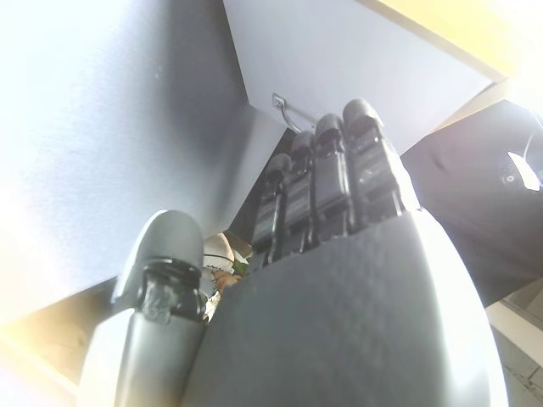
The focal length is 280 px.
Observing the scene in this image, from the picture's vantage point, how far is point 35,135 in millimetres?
198

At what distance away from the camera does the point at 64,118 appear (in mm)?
212

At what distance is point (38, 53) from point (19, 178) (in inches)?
3.71

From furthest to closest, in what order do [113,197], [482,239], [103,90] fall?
1. [482,239]
2. [113,197]
3. [103,90]

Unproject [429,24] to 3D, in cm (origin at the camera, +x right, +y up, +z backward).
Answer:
(8.6, 11.9, -17.1)

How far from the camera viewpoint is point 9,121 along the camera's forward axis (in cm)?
17.8

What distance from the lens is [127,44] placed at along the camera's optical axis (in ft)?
0.73

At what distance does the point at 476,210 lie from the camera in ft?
3.13

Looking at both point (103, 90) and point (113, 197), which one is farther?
point (113, 197)

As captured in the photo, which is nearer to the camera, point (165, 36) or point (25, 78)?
point (25, 78)

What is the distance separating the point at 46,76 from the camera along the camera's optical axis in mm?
183

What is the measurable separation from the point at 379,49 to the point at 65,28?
213 mm

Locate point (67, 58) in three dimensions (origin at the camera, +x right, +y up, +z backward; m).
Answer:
(-0.153, 0.109, -0.187)

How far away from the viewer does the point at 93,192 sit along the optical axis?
28.5 centimetres

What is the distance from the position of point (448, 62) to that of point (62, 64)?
0.26 metres

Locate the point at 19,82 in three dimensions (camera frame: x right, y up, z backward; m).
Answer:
(-0.171, 0.084, -0.170)

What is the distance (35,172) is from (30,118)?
47 millimetres

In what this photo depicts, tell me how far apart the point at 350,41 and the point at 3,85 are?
9.13 inches

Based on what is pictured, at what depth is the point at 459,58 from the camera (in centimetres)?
17.6

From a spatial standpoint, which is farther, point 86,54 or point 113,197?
point 113,197

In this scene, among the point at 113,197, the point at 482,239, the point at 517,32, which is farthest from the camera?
the point at 482,239

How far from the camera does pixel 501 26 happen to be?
0.17 metres

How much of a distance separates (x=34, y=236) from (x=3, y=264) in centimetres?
3.2
